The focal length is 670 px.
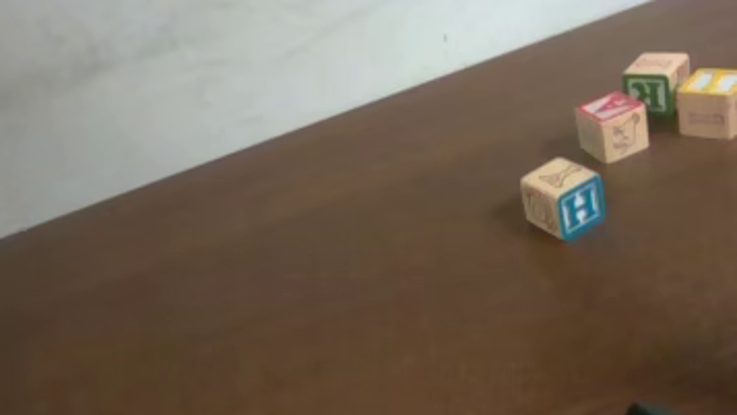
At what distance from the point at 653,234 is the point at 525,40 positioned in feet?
0.981

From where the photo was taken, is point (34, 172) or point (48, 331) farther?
point (34, 172)

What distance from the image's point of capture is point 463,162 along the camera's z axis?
19.29 inches

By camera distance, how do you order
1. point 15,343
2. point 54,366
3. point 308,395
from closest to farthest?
point 308,395 < point 54,366 < point 15,343

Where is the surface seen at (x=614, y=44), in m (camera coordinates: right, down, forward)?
(0.199, -0.134, 0.573)

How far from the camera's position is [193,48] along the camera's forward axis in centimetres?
57.1

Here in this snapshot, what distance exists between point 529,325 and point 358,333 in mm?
90

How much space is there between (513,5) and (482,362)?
37.8 centimetres

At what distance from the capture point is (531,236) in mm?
399

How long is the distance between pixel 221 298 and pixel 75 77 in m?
0.271

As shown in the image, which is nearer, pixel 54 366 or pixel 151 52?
pixel 54 366

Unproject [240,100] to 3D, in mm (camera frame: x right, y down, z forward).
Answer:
(-116, -97, 599)

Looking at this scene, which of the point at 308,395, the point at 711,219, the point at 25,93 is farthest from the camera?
the point at 25,93

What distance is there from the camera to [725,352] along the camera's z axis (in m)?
0.298

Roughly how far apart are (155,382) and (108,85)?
30.3 cm

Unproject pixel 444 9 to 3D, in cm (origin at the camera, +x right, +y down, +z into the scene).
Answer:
(6.5, -17.2, 59.4)

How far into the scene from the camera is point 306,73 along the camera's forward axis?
0.599 meters

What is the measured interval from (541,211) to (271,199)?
0.221 metres

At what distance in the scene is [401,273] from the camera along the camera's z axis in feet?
1.323

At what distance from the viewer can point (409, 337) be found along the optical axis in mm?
357

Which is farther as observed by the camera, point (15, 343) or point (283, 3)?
point (283, 3)

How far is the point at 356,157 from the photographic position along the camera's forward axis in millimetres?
544

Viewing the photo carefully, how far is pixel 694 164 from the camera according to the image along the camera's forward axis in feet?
1.349
